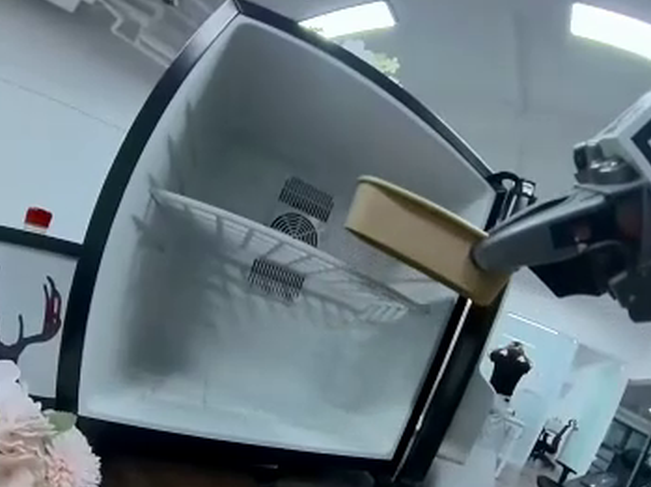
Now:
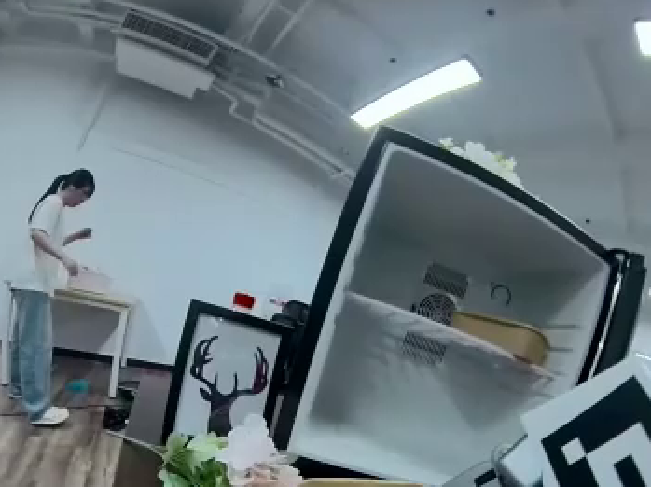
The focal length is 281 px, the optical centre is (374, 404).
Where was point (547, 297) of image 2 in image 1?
hidden
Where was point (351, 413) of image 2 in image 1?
[185, 361]
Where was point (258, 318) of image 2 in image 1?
[51, 237]
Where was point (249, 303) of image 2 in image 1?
[45, 220]
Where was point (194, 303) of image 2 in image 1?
out of view
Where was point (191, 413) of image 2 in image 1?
out of view
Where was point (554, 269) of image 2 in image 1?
[433, 190]
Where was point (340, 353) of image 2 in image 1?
[169, 286]
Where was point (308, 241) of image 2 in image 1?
hidden
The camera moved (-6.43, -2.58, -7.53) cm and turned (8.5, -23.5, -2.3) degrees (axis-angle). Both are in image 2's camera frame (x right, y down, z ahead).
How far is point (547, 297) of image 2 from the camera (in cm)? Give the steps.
Match in image 1: hidden, so can't triangulate
Depth ≈ 46.8 cm
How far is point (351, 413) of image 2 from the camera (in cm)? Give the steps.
Match in image 1: (185, 361)
Lens distortion: too large to triangulate
Depth ≈ 55.7 cm
